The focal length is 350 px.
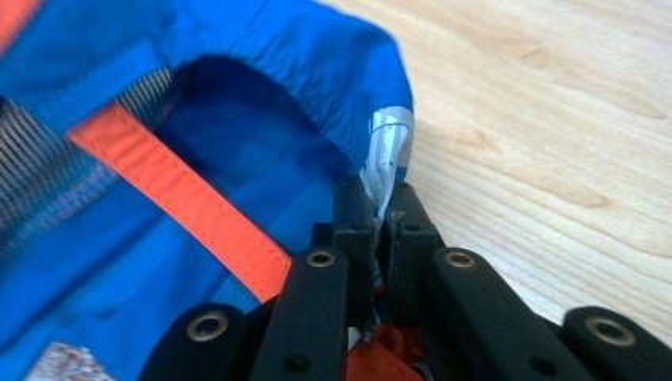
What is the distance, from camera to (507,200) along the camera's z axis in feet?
0.42

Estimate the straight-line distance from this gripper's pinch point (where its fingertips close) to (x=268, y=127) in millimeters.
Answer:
45

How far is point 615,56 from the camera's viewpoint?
165 mm

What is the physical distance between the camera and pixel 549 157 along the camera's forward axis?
13.7 cm

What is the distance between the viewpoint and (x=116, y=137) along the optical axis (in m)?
0.09

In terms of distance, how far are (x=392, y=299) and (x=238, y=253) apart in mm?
40

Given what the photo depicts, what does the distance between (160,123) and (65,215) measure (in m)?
0.05

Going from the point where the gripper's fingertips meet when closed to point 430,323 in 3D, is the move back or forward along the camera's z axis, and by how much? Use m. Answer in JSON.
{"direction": "back", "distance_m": 0.040}

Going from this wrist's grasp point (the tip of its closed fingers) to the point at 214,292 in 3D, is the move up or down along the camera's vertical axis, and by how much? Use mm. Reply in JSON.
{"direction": "down", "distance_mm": 18}

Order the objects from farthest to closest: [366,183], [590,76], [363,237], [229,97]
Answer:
[590,76] → [229,97] → [366,183] → [363,237]

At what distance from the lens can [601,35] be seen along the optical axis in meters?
0.17

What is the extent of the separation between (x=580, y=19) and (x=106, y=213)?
228 millimetres

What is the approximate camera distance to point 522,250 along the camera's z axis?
119mm

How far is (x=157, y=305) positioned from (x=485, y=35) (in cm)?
17.8

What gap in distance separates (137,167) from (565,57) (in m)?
0.19

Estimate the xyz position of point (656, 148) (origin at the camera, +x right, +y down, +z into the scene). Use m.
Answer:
(0.134, -0.018, 0.142)

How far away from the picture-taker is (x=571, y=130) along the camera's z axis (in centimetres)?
14.4

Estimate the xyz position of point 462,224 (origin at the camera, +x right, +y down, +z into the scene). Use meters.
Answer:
(0.045, 0.012, 0.122)

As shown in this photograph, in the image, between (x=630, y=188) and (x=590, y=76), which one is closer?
(x=630, y=188)

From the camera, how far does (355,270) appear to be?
0.08 m

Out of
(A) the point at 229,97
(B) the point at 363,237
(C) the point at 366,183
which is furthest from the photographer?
(A) the point at 229,97

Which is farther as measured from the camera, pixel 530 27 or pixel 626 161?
pixel 530 27

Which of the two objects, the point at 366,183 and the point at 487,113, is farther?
the point at 487,113

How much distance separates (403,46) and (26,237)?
156 mm

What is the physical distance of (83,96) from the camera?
0.303 ft

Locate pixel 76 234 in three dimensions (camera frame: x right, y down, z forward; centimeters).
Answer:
(-7.1, 1.2, 9.3)

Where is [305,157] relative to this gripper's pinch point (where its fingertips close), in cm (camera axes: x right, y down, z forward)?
(-1.9, -1.9, 0.1)
